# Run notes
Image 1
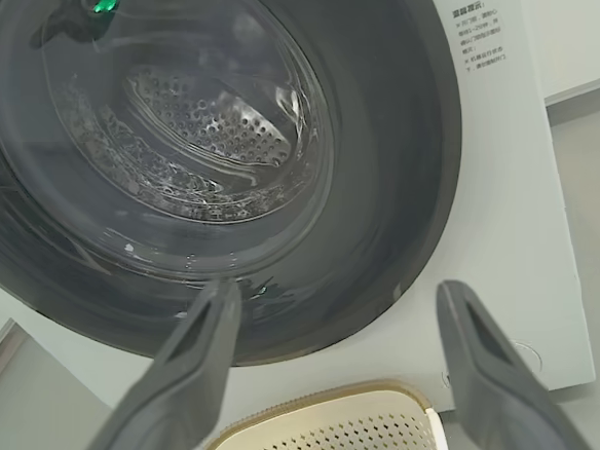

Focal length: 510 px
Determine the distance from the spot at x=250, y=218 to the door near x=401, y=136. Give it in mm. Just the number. 176
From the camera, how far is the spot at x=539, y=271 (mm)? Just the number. 452
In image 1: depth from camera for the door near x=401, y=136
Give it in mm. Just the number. 365
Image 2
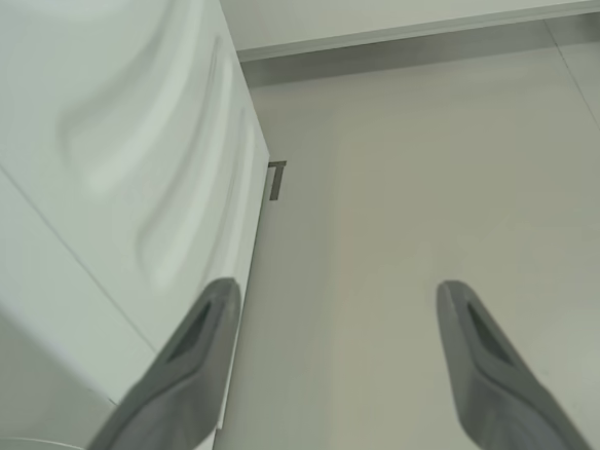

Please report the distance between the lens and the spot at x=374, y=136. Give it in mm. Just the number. 719
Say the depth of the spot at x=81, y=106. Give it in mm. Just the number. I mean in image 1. 442
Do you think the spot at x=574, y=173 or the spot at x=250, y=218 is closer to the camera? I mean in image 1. spot at x=250, y=218
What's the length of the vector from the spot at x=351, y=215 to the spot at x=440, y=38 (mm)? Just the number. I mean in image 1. 155
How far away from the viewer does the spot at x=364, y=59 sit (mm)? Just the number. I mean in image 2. 872
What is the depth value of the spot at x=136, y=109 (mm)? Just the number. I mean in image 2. 357
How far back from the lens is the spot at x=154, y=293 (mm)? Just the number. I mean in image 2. 357
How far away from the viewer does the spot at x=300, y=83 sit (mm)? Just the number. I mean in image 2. 865
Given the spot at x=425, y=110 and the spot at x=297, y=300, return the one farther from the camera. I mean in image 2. spot at x=425, y=110
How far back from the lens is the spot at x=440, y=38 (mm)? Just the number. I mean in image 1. 324
